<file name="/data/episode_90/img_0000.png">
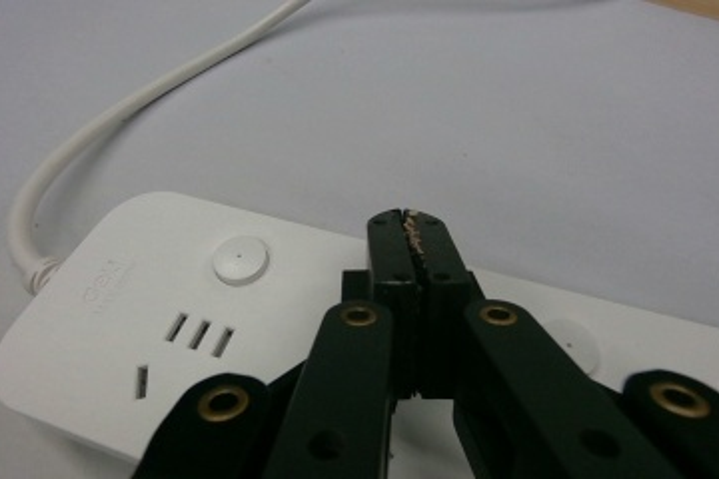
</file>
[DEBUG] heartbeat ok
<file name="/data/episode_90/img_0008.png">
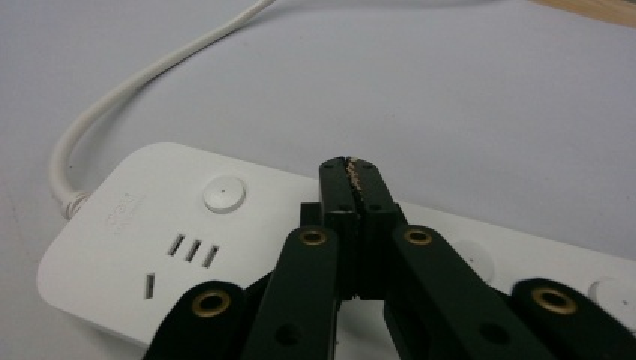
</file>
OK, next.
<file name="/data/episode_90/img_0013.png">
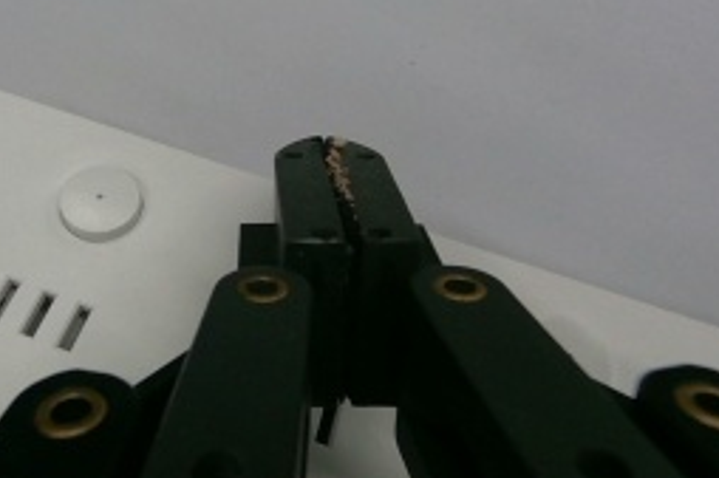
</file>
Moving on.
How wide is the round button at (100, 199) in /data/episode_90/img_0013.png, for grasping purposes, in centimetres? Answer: Close to 1.5 cm.
